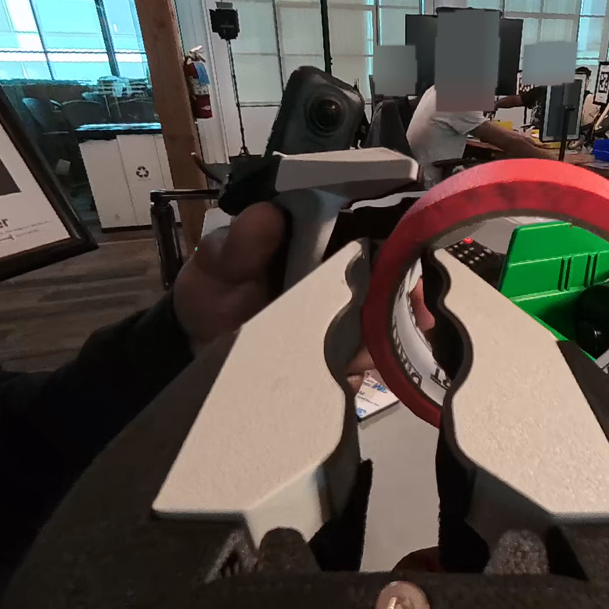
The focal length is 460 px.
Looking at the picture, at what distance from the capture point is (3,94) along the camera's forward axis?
662 millimetres

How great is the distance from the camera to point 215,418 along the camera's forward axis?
8.2 centimetres

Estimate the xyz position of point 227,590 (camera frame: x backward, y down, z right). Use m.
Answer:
(-0.056, 0.032, -0.007)

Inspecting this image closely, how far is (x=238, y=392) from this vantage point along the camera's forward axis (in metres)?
0.087

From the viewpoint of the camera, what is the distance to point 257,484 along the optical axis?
0.233 ft

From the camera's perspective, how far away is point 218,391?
0.288 ft

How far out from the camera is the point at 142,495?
0.238 feet

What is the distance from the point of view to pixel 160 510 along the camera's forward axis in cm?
7.0

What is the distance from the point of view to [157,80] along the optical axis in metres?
2.782

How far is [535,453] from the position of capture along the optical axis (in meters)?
0.068

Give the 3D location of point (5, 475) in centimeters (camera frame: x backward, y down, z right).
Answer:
(-31.9, 9.9, -16.5)

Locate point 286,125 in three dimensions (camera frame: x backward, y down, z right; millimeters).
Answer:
(-270, -102, -6)
